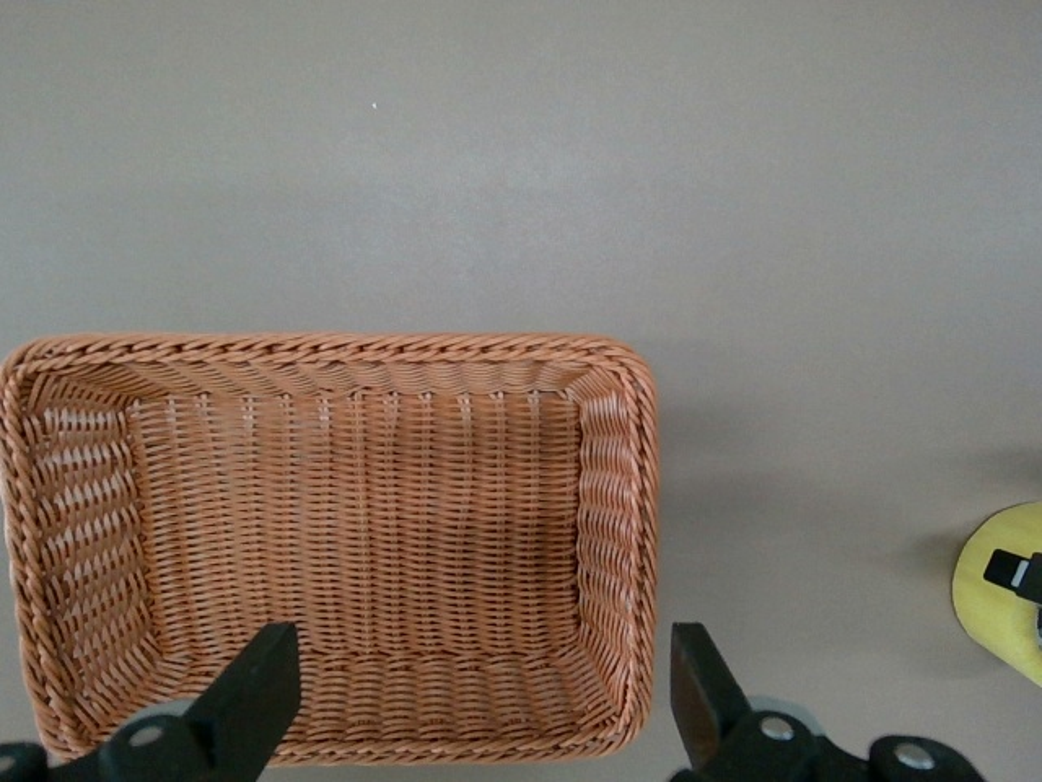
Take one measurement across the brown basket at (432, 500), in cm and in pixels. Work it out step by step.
Physical size ≈ 34.4 cm
Edges: (10, 549), (655, 549)
Apparent size = 655 - 10 = 645 px
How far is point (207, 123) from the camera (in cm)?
36.7
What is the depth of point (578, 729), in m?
0.37
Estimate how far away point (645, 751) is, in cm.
43.0
